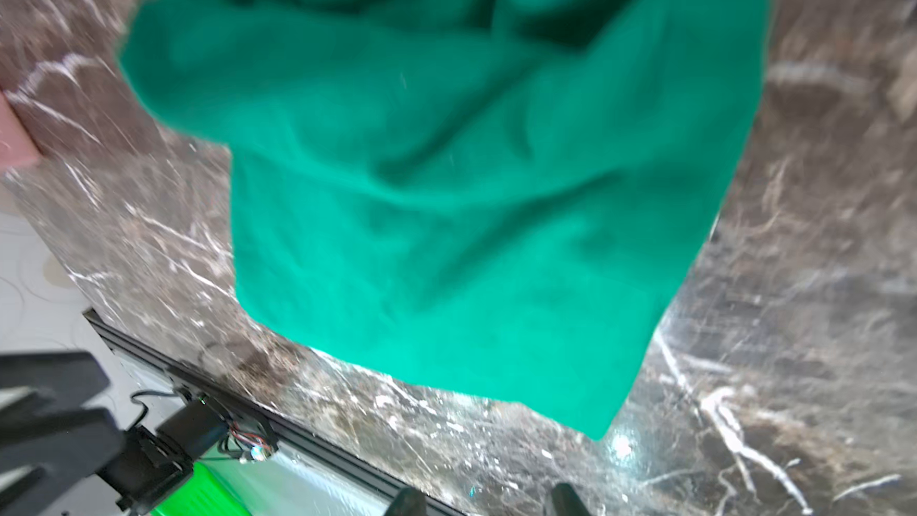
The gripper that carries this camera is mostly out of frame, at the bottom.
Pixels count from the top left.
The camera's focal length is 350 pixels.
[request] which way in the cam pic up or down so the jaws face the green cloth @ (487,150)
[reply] up
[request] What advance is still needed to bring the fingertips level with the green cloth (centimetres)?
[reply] 3.6
